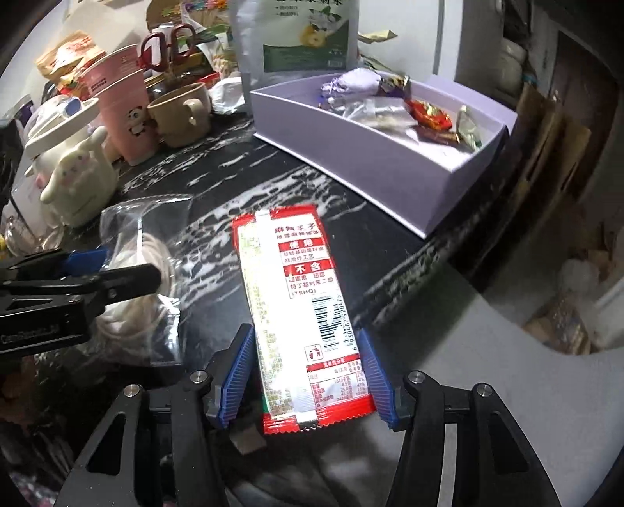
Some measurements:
Input: What is the direct line distance between the box @ (374, 156) and the red sweet wrapper @ (429, 117)? A rough figure will do.
Output: Approx. 165 mm
Input: need distance the surface at (353, 384) to the red packet @ (296, 296)
A rough figure will do.
Output: Approx. 53 mm
Input: Could you work out the distance between the surface at (147, 111) and the purple pouch @ (353, 84)? A rough figure will do.
Output: Approx. 267 mm
Input: Check whether the distance from the camera to the surface at (366, 190) is below 70 mm.
Output: No
Input: Quick one: depth of the red packet @ (296, 296)? A rough figure will do.
Output: Approx. 124 mm
Input: Between the box @ (374, 156) and the red sweet wrapper @ (429, 117), which is further from where the shot was taken?
Output: The red sweet wrapper
Input: Who's farther from the camera here, the surface at (353, 384) or the purple pouch @ (353, 84)?
Output: The purple pouch @ (353, 84)
